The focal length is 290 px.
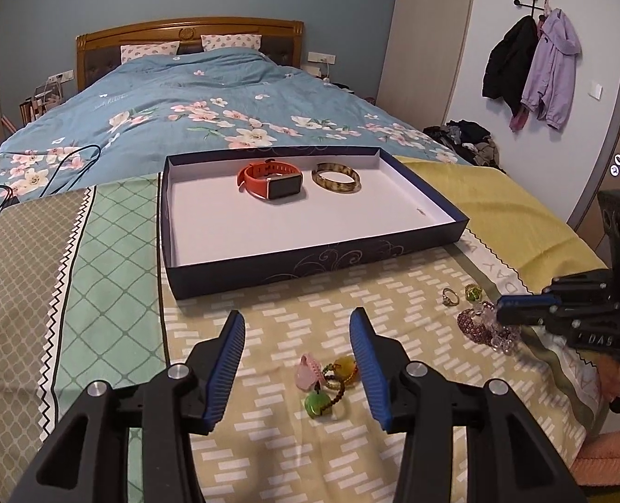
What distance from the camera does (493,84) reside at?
125.1 cm

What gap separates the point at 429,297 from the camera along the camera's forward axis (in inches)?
9.05

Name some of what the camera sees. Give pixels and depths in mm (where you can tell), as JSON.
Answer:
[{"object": "blue floral duvet", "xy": [200, 101], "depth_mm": 761}, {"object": "orange smartwatch", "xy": [270, 178], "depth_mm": 283}, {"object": "mottled bangle", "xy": [336, 177]}]

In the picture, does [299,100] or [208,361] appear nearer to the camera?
[208,361]

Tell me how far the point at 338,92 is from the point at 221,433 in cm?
147.7

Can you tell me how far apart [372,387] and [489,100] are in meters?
2.057

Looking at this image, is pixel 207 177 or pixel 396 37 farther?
pixel 396 37

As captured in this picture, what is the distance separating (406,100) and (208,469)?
8.623 feet

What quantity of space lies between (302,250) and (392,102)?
2634 mm

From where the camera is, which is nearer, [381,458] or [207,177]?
[381,458]

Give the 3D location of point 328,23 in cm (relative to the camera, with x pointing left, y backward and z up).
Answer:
(-18.5, -184.9, 192.4)

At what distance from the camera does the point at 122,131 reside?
1.805ft

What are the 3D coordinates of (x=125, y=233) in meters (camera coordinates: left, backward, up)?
(0.172, -0.227, 0.016)

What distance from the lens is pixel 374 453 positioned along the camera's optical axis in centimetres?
12.9

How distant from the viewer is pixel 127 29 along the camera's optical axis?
49.89 inches

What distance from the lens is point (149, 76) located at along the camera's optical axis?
1195 millimetres

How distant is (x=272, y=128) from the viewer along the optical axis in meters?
0.688

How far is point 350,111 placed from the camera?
1.057 m
